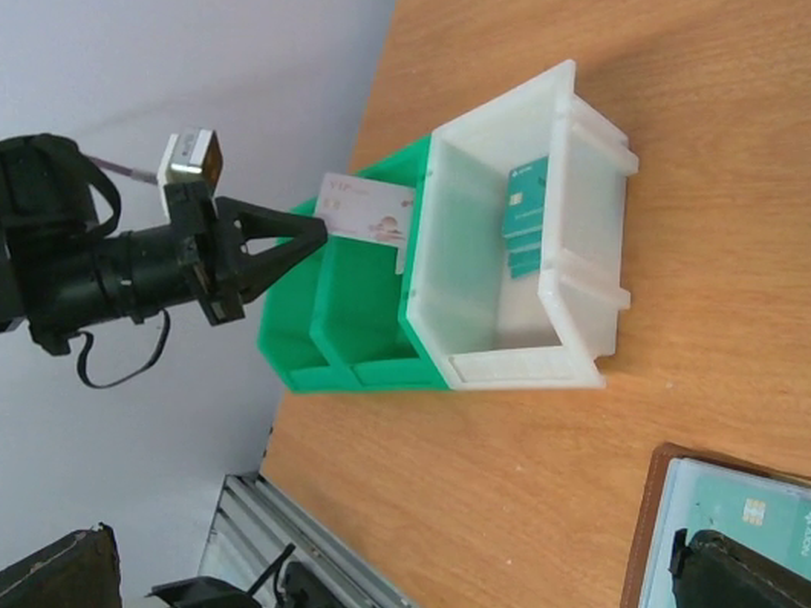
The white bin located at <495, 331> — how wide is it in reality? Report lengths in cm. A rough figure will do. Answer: I'd put it at 13 cm.
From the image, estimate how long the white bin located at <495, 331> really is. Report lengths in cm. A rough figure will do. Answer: 19 cm end to end.
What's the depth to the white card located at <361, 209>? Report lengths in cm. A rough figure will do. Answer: 45 cm or so.
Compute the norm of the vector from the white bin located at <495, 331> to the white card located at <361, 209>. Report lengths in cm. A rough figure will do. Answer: The distance is about 13 cm.
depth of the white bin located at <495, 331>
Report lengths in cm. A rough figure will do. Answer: Around 44 cm.
